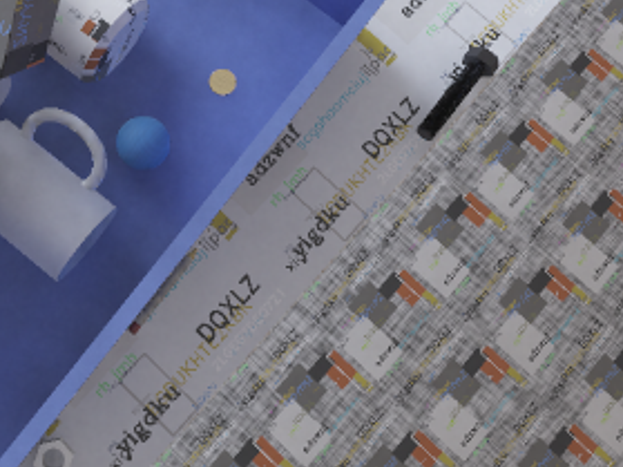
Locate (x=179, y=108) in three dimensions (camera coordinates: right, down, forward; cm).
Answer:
(-10.8, -10.3, 62.3)

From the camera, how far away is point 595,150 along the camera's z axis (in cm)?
140.6

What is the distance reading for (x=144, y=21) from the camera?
586 mm

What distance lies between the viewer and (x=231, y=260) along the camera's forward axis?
0.62 m

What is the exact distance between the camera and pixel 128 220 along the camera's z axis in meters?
0.60

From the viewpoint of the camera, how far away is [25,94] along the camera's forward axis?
0.60 meters

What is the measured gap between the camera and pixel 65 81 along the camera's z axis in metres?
0.60

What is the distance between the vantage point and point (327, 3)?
25.18 inches

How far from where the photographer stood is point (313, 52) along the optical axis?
0.65m

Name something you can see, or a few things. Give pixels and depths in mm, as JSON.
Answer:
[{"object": "bolt", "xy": [458, 90], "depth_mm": 656}]
